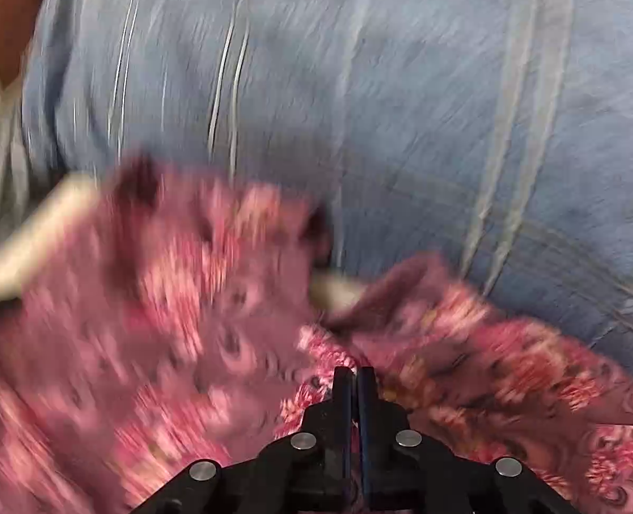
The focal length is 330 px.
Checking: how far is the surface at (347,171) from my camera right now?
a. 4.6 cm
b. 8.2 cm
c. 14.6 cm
c. 14.6 cm

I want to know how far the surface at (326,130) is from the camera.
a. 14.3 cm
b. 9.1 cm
a. 14.3 cm

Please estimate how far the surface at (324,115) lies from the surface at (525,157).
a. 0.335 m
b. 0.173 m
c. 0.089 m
c. 0.089 m

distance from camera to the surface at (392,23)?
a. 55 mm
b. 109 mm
b. 109 mm

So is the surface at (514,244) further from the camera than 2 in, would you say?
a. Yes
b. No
a. Yes

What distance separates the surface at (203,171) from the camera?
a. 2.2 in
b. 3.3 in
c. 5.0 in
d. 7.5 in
d. 7.5 in

